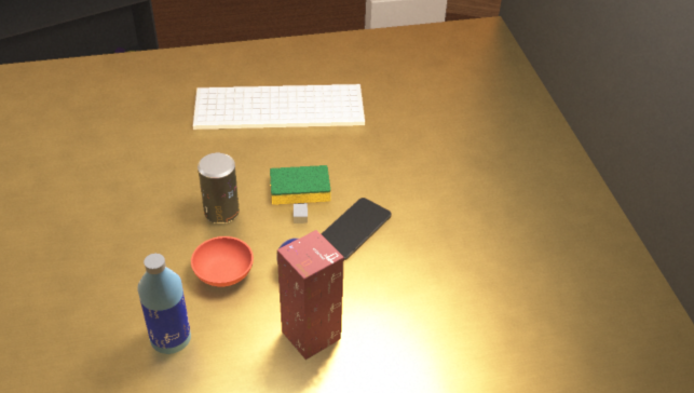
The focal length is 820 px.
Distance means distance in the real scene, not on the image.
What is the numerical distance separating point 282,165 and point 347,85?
0.917ft

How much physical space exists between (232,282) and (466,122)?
2.148 feet

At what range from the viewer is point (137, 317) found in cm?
135.6

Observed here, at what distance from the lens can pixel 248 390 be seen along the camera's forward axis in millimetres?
1260

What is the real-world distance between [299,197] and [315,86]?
1.151ft

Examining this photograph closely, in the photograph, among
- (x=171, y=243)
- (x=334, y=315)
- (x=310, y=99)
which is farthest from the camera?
(x=310, y=99)

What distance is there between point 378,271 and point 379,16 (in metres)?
1.300

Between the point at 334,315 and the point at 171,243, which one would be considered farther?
the point at 171,243

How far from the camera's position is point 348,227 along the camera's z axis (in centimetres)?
150.8

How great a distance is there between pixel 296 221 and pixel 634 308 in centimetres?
61.0

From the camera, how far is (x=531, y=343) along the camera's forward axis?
1337 millimetres

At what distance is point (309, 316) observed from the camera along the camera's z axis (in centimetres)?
123.3

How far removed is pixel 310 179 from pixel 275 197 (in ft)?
0.248

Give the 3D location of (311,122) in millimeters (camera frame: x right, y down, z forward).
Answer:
(-75, -154, 1721)

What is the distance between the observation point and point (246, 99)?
5.791 ft

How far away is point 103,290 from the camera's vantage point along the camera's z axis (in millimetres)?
1396

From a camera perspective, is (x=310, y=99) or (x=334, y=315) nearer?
(x=334, y=315)

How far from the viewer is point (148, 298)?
1216 millimetres

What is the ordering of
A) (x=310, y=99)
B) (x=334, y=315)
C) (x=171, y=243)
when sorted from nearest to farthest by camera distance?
(x=334, y=315) → (x=171, y=243) → (x=310, y=99)

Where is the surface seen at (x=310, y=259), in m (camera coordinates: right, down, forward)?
(-0.053, 0.092, 1.193)

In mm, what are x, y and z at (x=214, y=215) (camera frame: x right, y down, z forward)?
(-243, 35, 1500)

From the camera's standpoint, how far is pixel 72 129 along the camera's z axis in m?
1.708
